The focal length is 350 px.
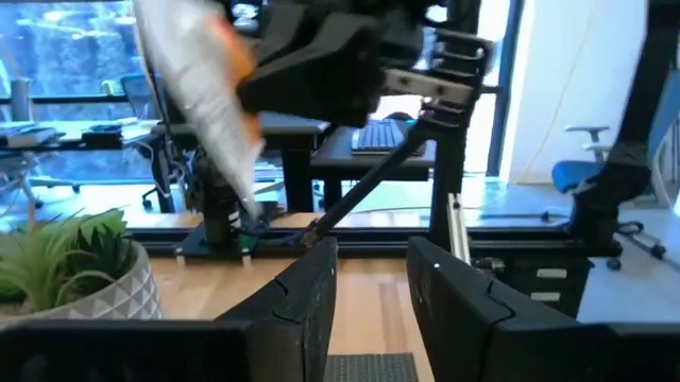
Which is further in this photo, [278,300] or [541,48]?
[541,48]

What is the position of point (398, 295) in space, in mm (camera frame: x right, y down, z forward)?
(80, 143, 490)

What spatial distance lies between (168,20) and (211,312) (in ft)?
1.331

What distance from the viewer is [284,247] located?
1.924 ft

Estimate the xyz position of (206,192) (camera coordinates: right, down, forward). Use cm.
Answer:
(-20.9, -0.5, 52.6)

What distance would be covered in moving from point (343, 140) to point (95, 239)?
0.823m

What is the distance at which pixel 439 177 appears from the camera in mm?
522

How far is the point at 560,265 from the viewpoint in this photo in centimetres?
55.2

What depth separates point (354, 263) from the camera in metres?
0.572

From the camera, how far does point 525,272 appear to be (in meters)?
0.564

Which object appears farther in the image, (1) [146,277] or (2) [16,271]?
(1) [146,277]

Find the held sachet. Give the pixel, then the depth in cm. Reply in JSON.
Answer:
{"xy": [202, 86], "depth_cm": 15.5}

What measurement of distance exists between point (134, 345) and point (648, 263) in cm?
281.8

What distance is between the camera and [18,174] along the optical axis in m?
2.003

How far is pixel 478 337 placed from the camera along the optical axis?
70mm

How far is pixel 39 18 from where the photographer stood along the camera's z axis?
2.685 meters

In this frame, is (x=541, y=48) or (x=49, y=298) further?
(x=541, y=48)

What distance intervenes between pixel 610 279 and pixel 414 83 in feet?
7.649
